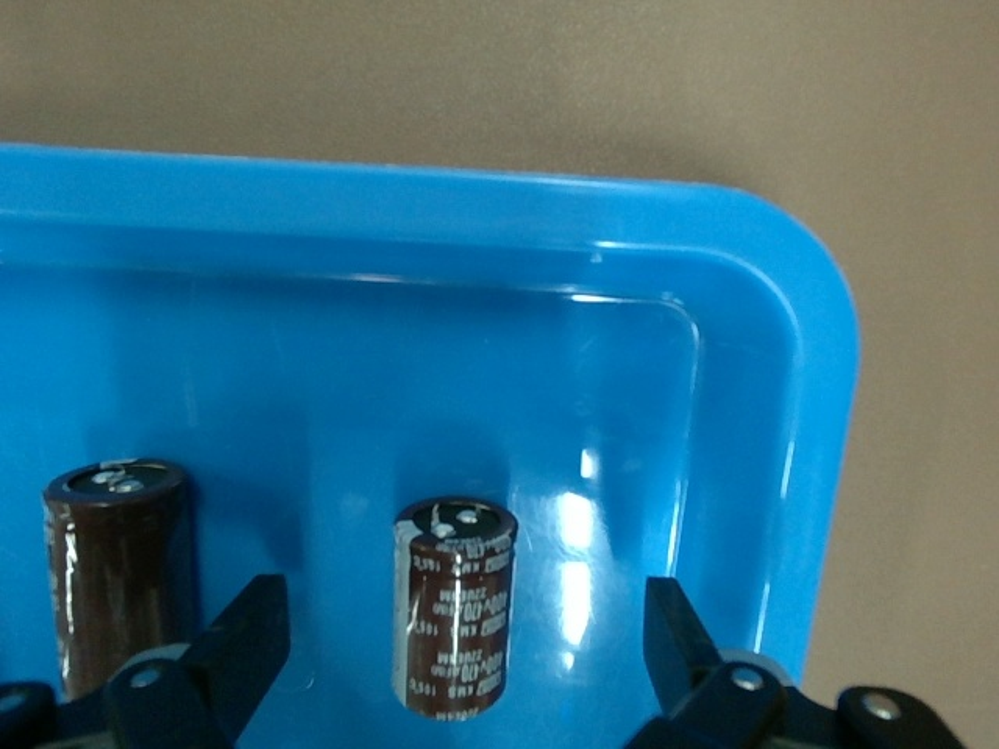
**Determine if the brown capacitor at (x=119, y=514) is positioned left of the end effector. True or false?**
true

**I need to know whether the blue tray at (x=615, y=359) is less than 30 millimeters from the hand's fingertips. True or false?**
false

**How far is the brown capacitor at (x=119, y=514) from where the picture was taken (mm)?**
137

